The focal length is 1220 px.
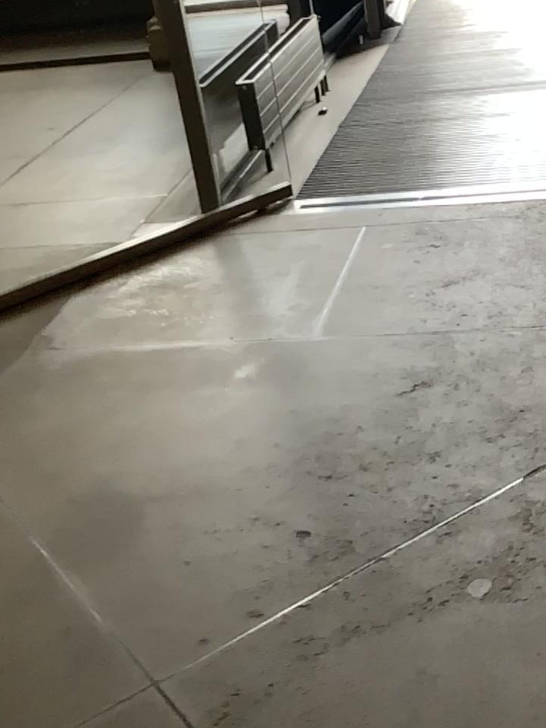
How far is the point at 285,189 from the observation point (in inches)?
182

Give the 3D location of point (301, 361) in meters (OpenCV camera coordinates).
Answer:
(0.08, -0.01, 3.36)

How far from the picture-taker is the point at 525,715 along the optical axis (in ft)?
6.81

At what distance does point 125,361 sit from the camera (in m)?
3.55

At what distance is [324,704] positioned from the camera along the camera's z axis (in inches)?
86.3

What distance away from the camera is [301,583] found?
8.20 ft

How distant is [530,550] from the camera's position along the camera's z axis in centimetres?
247

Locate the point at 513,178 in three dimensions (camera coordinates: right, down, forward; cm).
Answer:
(87, -67, 437)

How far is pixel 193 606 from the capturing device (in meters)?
2.50

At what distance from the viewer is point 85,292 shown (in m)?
4.05

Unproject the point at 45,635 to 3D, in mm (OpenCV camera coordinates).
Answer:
(-441, 525, 2502)

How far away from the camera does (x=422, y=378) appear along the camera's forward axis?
10.4 ft
